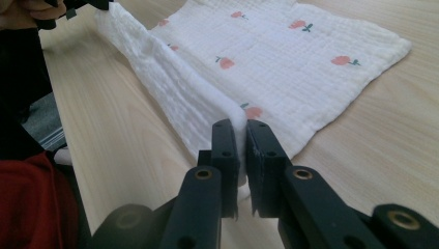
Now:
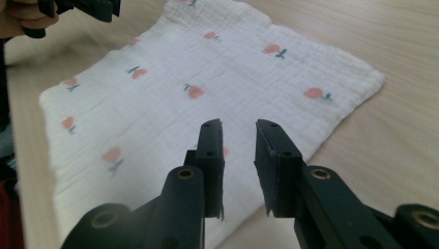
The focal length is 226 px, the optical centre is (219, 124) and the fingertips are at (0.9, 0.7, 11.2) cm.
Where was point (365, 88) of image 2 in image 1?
[392, 54]
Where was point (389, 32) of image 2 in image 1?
[416, 5]
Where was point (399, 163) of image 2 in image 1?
[426, 117]
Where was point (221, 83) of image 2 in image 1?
[250, 55]
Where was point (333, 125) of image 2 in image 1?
[362, 86]
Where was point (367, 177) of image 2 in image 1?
[395, 130]
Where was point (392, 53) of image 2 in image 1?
[419, 23]
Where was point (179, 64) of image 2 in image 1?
[209, 41]
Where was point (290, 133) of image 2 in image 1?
[319, 95]
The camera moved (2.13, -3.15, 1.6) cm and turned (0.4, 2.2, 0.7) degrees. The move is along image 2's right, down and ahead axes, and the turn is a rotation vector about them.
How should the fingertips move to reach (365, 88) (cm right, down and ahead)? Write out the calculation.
Same point in image 1: (392, 54)
Lens distortion: small
With the camera's turn undone = (392, 54) rotated by (-0.4, -2.2, -0.7) degrees = (377, 56)
Disparity in y = 56 - 88 = -32 px
Pixels from centre = 56 - 124 = -68 px
Depth = (focal length × move down - pixels from centre × move ahead) / disparity = (226 × (-3.15) - (-68) × 1.6) / (-32) = (-711.9 - (-108.8)) / (-32) = -603.1 / (-32) = 18.8 cm
Right of the camera ≈ 12.3 cm
Down from the camera ≈ -3.0 cm
Offset = (right, down, depth) - fingertips = (12.3, -3.0, 18.8) - (0.9, 0.7, 11.2) = (11.4, -3.7, 7.6) cm
Between the fingers? no
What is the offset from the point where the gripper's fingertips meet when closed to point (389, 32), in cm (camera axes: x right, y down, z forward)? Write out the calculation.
Same point in image 1: (416, 5)
Lens distortion: small
With the camera's turn undone = (416, 5) rotated by (-0.4, -2.2, -0.7) degrees = (399, 8)
Disparity in y = 8 - 32 = -24 px
Pixels from centre = 8 - 124 = -116 px
Depth = (focal length × move down - pixels from centre × move ahead) / disparity = (226 × (-3.15) - (-116) × 1.6) / (-24) = (-711.9 - (-185.6)) / (-24) = -526.3 / (-24) = 21.9 cm
Right of the camera ≈ 16.7 cm
Down from the camera ≈ -9.0 cm
Offset = (right, down, depth) - fingertips = (16.7, -9.0, 21.9) - (0.9, 0.7, 11.2) = (15.8, -9.7, 10.7) cm
Between the fingers? no
